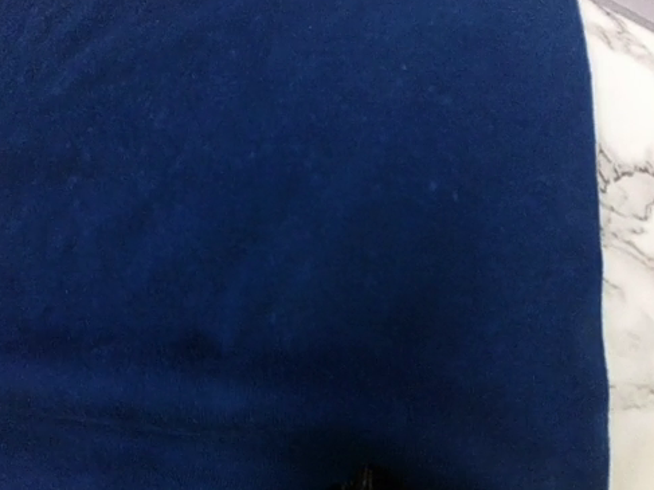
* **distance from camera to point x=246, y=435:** 9.6 centimeters
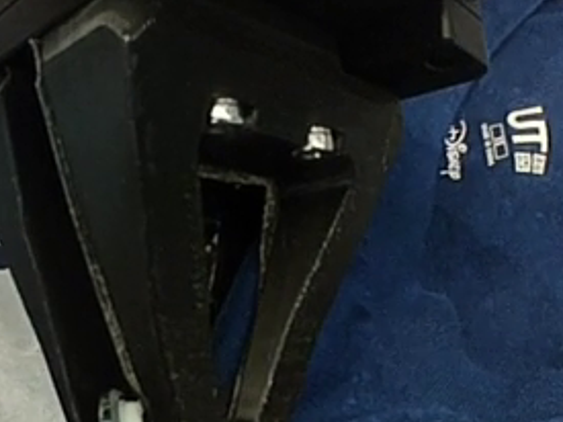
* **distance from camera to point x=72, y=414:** 10.5 centimeters
